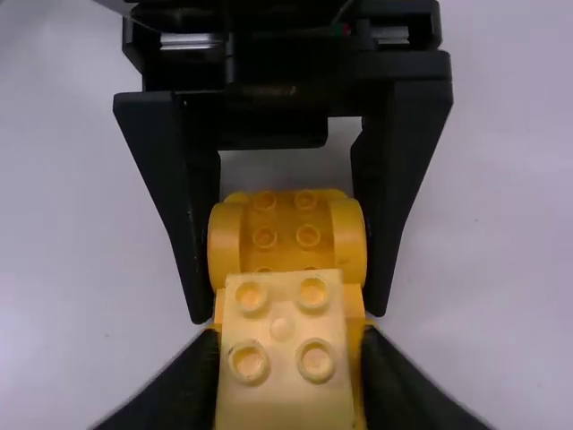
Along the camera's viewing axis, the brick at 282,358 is 0.084 m out.
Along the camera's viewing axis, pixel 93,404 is 0.124 m out.
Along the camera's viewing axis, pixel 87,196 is 0.172 m out.
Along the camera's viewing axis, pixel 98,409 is 0.123 m out.
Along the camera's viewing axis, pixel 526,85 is 0.201 m out.
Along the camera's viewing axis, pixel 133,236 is 0.159 m out.
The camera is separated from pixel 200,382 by 0.080 m.
